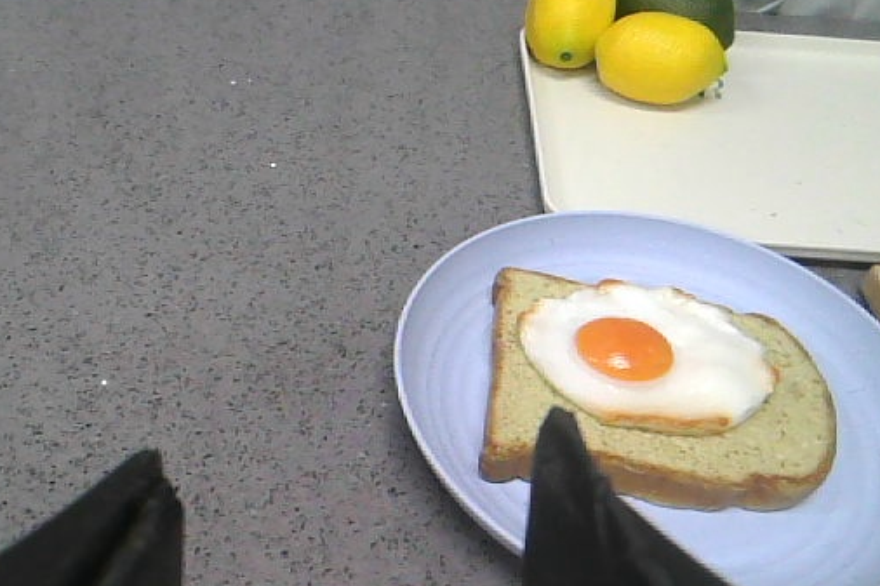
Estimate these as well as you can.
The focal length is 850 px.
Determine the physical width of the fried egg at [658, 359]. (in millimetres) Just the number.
105
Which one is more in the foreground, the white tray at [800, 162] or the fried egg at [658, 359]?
fried egg
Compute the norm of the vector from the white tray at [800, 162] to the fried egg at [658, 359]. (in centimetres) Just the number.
26.7
